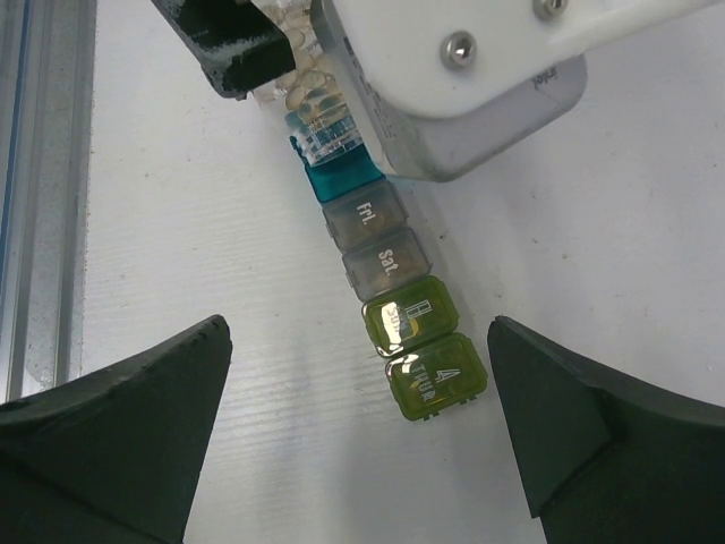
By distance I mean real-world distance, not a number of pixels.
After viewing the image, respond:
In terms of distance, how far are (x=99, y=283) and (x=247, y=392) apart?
11.6 centimetres

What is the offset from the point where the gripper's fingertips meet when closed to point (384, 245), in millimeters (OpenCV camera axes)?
(11, -32, 67)

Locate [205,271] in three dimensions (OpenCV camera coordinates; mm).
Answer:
(-91, -2, 252)

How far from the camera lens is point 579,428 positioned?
0.088m

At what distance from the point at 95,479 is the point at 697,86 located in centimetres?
31.4

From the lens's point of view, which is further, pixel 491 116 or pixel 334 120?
pixel 334 120

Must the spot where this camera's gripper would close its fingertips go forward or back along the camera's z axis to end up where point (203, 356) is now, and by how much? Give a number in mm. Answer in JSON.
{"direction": "back", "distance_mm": 23}

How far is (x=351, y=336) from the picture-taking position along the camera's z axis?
0.229 metres

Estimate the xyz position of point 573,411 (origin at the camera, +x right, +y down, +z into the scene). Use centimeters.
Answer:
(4.4, 2.8, 9.1)

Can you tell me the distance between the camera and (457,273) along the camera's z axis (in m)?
0.230

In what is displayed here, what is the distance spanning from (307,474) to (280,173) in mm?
166

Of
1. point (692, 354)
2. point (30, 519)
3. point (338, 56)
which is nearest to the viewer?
point (30, 519)

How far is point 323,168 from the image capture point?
235 mm

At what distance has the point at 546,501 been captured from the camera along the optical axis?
10.5 cm

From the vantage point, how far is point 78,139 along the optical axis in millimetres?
295

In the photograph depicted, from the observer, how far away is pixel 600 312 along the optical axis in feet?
0.704

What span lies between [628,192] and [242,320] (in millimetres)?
216

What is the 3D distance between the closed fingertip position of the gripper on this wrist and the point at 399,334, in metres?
0.056

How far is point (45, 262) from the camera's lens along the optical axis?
10.79 inches

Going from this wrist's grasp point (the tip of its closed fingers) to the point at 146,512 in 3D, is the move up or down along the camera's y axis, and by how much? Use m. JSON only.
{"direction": "down", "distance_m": 0.033}

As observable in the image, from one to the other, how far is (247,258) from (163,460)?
0.159 meters

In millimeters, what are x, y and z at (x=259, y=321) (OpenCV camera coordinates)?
(-56, 25, 239)

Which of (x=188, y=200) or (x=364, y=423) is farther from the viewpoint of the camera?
(x=188, y=200)

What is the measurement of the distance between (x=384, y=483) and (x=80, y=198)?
0.830ft

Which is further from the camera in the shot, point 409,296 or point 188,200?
point 188,200

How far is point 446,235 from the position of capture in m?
0.237

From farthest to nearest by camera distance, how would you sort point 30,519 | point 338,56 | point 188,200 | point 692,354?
point 188,200 > point 692,354 > point 338,56 > point 30,519
